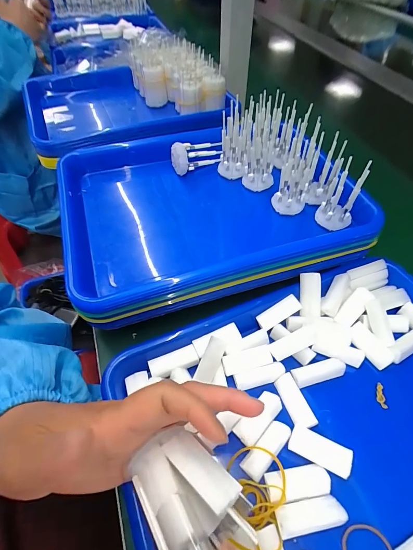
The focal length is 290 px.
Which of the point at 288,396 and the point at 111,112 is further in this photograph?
the point at 111,112

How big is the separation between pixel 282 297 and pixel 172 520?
8.23 inches

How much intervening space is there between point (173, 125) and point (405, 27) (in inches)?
50.85

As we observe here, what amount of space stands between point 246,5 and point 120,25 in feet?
2.054

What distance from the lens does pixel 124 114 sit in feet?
1.819

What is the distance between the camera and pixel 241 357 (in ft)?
0.861

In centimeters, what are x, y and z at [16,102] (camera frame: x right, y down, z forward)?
(-41.7, -37.8, 67.3)

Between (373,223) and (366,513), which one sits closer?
(366,513)

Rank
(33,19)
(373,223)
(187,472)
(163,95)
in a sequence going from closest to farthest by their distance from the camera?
(187,472)
(373,223)
(163,95)
(33,19)

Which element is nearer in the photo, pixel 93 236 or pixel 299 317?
pixel 299 317

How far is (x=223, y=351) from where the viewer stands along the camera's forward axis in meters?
0.258

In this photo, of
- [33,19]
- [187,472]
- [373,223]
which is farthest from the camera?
[33,19]

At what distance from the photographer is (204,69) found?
505 mm

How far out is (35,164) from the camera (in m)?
0.843

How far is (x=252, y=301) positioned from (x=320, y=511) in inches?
6.86

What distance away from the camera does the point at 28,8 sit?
73.6cm

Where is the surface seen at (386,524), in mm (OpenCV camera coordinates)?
(129, 178, 191)

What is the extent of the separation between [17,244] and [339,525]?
1.747 meters

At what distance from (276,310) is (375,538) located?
185 millimetres

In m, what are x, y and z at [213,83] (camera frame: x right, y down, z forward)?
(0.011, -0.296, 0.470)

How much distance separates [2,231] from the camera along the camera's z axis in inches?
38.77

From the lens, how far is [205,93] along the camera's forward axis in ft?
1.552

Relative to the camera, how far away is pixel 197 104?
1.575ft
